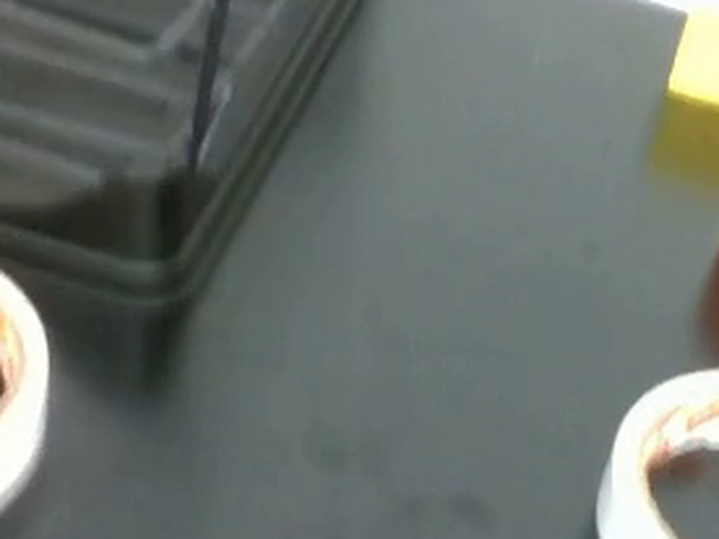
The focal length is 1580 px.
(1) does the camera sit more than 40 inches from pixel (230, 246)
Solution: No
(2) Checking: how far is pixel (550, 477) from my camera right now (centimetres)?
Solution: 41.1 centimetres
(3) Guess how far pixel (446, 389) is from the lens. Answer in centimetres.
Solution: 43.1 centimetres
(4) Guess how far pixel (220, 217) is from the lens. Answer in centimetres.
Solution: 46.1 centimetres
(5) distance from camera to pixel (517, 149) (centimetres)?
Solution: 52.7 centimetres
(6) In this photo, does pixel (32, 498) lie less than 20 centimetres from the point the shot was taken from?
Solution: No
